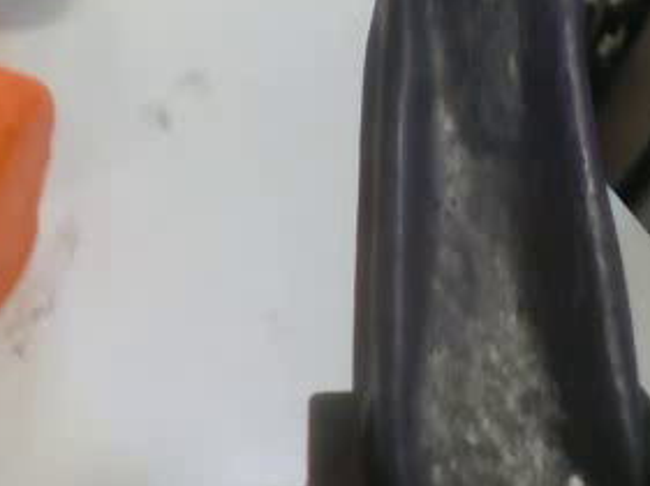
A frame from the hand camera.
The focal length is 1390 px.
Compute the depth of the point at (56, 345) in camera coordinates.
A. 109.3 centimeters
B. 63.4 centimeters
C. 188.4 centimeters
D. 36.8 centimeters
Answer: D
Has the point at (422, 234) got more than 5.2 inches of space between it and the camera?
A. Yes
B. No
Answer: A
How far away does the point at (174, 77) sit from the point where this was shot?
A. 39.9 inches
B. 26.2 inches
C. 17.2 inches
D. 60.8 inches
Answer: C
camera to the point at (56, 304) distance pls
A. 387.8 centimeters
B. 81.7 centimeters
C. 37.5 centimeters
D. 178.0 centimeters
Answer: C
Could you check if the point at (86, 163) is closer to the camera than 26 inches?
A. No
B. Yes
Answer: B
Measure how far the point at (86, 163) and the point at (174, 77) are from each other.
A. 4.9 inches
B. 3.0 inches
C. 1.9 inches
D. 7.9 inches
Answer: C
